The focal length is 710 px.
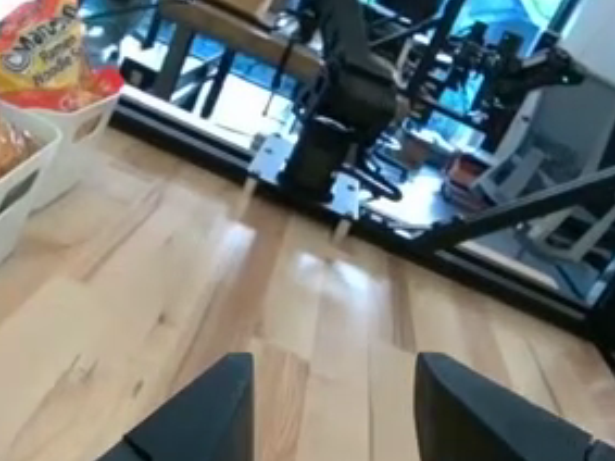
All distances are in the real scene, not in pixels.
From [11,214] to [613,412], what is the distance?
0.536 m

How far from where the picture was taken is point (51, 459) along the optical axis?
0.301 metres

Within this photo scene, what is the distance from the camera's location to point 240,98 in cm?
364.6

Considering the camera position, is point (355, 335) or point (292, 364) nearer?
point (292, 364)

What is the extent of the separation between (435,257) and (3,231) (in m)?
0.493

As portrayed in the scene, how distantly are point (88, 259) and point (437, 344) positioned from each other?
0.301 m

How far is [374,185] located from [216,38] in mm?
1408

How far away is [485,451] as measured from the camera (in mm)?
79

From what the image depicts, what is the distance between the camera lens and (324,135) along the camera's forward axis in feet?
2.466

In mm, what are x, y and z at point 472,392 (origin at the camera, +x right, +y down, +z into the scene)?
(21, 21, 89)

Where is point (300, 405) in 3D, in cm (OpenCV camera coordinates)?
(-0.4, 10.8, 42.8)

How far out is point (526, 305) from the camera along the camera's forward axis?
78.8 centimetres

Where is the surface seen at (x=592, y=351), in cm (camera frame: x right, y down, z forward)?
(30.8, 13.2, 77.3)

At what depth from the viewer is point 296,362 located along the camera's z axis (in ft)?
1.562

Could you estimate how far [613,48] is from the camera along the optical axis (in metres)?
5.114

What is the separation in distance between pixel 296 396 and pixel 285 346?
0.191 feet

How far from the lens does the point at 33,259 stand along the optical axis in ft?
1.461

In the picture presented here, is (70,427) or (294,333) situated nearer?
(70,427)

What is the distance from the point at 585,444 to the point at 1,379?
0.317 meters

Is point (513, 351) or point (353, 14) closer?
point (513, 351)

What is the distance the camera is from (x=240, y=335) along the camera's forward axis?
47.4 centimetres

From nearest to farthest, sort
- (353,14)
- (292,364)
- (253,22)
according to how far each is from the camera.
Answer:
(292,364) → (353,14) → (253,22)

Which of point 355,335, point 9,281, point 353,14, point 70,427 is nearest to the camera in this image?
point 70,427
